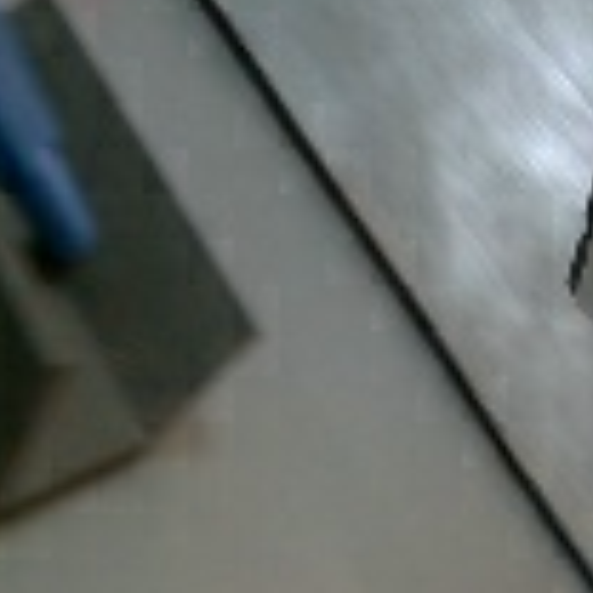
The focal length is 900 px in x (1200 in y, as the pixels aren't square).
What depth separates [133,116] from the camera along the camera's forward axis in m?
0.36

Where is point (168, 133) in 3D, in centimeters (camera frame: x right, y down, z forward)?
(-5.3, -5.1, 37.2)

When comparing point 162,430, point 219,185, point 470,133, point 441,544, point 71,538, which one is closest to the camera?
point 71,538

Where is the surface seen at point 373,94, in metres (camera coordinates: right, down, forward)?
(0.038, -0.075, 0.435)

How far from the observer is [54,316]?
0.27 metres

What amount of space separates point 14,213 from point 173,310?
0.06 m

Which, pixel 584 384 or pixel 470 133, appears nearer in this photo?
pixel 584 384

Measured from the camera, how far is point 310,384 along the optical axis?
0.34 meters

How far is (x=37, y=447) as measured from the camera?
235mm

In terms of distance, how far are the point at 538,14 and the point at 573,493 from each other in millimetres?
185

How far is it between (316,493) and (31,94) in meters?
0.14

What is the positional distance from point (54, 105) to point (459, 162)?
0.675 ft

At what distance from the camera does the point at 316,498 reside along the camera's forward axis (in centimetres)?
30.2

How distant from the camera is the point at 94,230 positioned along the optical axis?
278mm

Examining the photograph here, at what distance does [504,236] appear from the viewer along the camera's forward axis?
1.356ft

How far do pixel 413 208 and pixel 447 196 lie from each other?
0.056ft

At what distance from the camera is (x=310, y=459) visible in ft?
1.02

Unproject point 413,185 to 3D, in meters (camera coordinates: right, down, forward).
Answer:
(0.056, -0.040, 0.421)

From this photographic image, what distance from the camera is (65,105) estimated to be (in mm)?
290

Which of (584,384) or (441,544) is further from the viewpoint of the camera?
(584,384)

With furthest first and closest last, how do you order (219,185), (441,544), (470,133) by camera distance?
(470,133), (219,185), (441,544)

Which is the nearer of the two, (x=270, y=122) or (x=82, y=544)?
(x=82, y=544)

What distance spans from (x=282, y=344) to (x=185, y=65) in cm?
12.8
